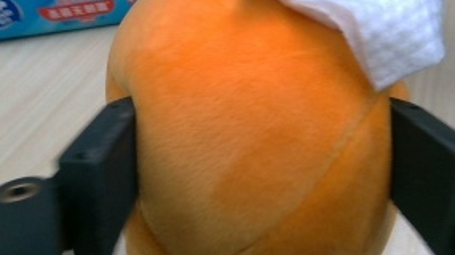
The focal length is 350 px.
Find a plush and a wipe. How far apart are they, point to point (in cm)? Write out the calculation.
Plush: pixel (264, 209), depth ≈ 7.2 cm
Wipe: pixel (382, 3), depth ≈ 7.8 cm
Offset across the image ≈ 5.2 cm
Depth offset = 7.8 − 7.2 = 0.6 cm
Total distance = √(offset across the image² + depth offset²) = √(5.2² + 0.6²) = 5.2 cm
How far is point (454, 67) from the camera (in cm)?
22.9
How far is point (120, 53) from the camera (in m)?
0.09
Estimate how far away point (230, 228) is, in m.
0.07
